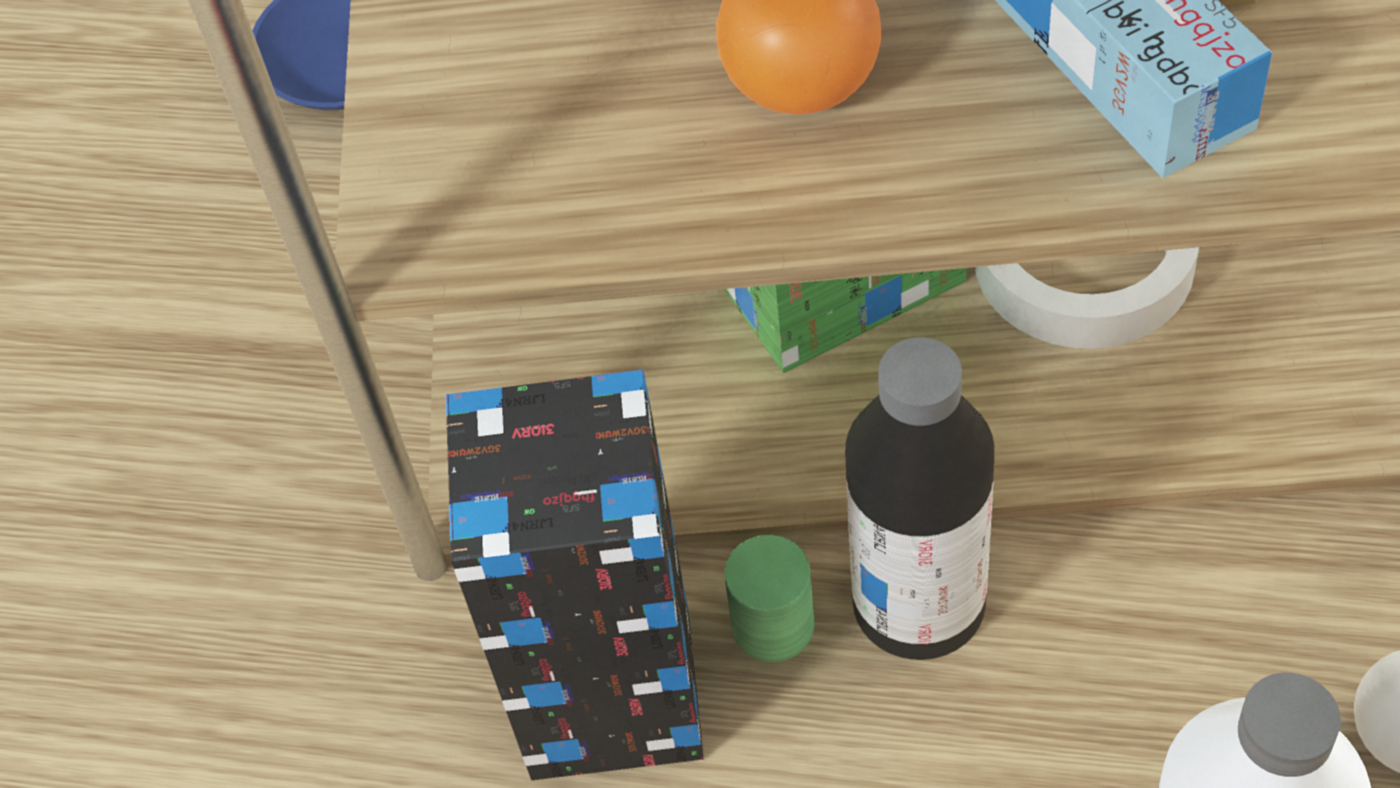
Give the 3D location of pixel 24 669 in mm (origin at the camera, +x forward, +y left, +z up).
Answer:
(934, 295, -120)

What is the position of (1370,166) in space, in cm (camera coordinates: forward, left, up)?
(78.1, -24.5, 8.3)

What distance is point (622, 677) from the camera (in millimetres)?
814

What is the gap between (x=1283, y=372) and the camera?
954mm

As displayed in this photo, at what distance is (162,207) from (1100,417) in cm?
47.7

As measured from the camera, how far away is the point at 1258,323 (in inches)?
38.17

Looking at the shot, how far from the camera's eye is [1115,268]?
3.258 feet

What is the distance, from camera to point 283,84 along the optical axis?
1.100m

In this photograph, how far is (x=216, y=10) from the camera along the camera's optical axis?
2.121 ft

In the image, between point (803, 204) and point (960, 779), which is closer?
point (803, 204)

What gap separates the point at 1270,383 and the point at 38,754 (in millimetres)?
560

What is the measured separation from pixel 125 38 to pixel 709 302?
373 mm

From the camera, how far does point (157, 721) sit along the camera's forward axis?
914 mm

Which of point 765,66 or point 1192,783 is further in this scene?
point 765,66

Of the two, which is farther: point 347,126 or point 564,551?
point 347,126

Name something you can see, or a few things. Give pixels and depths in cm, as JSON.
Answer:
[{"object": "cylinder", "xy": [770, 597], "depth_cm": 86.9}]

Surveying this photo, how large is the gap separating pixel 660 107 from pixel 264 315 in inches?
11.51

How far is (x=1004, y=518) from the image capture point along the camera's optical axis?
93.5 cm
